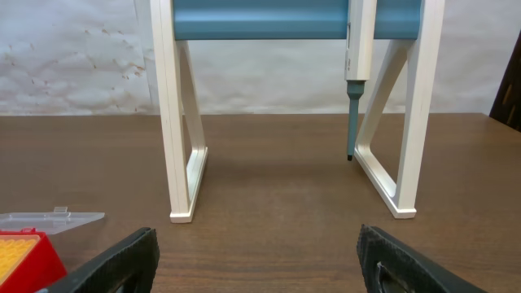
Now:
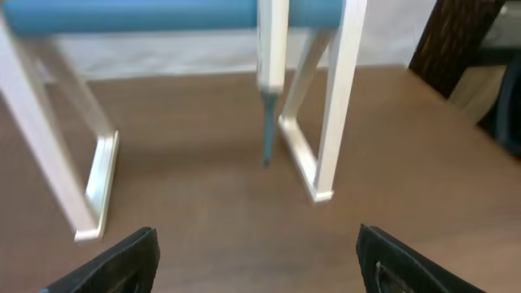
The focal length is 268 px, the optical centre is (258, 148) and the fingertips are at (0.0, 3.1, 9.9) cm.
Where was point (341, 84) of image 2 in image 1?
[421, 88]
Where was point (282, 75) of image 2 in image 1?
[370, 70]
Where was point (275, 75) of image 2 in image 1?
[364, 69]
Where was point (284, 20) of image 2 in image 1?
[372, 18]
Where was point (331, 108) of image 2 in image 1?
[412, 115]
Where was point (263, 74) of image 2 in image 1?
[353, 70]
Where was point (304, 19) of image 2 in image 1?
[386, 30]
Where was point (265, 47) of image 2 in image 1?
[355, 46]
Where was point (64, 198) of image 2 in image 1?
[172, 180]
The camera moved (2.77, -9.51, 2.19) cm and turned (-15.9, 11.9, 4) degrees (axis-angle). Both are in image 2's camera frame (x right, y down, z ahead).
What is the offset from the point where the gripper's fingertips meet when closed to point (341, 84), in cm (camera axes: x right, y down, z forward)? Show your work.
Match in image 1: (421, 88)
Lens distortion: small
Without the rotation = (421, 88) rotated by (15.9, -11.9, -4) degrees = (358, 3)
Shift in y = 3 − 84 = -81 px
Pixels from centre = 3 − 148 = -145 px
Depth = (focal length × move down − pixels from centre × move ahead) ÷ shift = (268 × (-9.51) − (-145) × 2.19) ÷ (-81) = (-2548.68 − (-317.55)) ÷ (-81) = -2231.13 ÷ (-81) = 27.5 cm
Right of the camera = (x − centre x) × depth ÷ focal length = (341 − 258) × 27.5 ÷ 268 = 8.5 cm
Down from the camera = (y − centre y) × depth ÷ focal length = (84 − 148) × 27.5 ÷ 268 = -6.6 cm
From the fingertips = (right, down, depth) − fingertips = (8.5, -6.6, 27.5) − (0.0, 3.1, 9.9) = (8.5, -9.7, 17.6) cm
Between the fingers? no
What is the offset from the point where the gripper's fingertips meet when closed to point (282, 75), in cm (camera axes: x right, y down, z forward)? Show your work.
Match in image 1: (370, 70)
Lens distortion: small
Without the rotation = (370, 70) rotated by (15.9, -11.9, -4) degrees = (310, -19)
Shift in y = -19 − 75 = -94 px
Pixels from centre = -19 − 148 = -167 px
Depth = (focal length × move down − pixels from centre × move ahead) ÷ shift = (268 × (-9.51) − (-167) × 2.19) ÷ (-94) = (-2548.68 − (-365.73)) ÷ (-94) = -2182.95 ÷ (-94) = 23.2 cm
Right of the camera = (x − centre x) × depth ÷ focal length = (282 − 258) × 23.2 ÷ 268 = 2.1 cm
Down from the camera = (y − centre y) × depth ÷ focal length = (75 − 148) × 23.2 ÷ 268 = -6.3 cm
From the fingertips = (right, down, depth) − fingertips = (2.1, -6.3, 23.2) − (0.0, 3.1, 9.9) = (2.1, -9.4, 13.3) cm
Between the fingers? no
